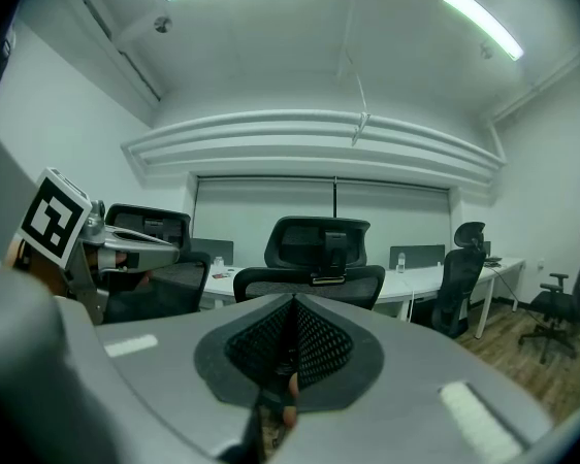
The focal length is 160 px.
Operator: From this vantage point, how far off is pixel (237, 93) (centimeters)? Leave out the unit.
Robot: 155.5
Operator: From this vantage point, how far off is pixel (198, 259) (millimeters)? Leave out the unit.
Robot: 579
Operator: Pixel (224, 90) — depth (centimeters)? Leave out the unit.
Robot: 156.5
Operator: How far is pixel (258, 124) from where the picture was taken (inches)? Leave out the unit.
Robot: 47.2
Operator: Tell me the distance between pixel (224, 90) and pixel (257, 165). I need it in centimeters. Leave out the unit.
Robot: 132.4
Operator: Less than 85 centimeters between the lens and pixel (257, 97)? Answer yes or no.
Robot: no
